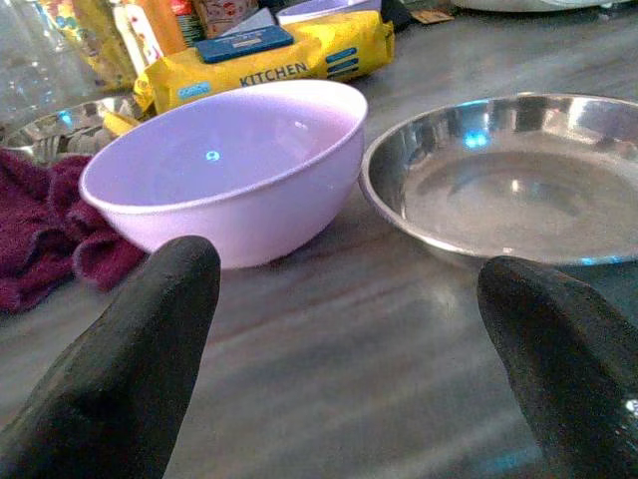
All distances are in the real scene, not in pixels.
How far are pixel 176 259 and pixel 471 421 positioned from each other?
4.23 inches

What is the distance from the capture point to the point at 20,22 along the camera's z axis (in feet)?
1.80

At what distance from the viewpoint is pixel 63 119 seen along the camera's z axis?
458 millimetres

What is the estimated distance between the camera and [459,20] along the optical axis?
0.55 meters

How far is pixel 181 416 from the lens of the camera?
7.9 cm

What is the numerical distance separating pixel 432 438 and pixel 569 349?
7.8cm

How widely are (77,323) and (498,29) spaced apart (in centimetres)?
52.7

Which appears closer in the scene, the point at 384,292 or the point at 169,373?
the point at 169,373

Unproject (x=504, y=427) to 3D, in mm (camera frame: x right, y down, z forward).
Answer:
(58, 60, 129)

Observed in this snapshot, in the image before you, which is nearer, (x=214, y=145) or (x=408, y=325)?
(x=408, y=325)

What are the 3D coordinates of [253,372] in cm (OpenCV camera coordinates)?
(-2.9, 5.3, 16.3)

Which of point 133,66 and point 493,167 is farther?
point 133,66

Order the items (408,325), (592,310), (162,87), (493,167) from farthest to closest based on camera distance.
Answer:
(162,87) > (493,167) > (408,325) > (592,310)

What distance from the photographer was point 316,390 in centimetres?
15.1

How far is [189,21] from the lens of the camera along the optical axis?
1.679 feet

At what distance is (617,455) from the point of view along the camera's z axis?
0.06 m

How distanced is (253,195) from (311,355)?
0.07 meters

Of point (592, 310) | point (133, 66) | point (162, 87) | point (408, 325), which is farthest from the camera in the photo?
point (133, 66)

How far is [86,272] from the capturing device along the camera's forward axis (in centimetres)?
22.6

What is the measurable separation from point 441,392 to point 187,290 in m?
0.10

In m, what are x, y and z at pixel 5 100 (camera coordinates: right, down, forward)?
(-0.448, -0.197, 0.562)

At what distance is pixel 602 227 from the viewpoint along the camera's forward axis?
184mm

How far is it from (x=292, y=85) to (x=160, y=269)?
0.637 ft
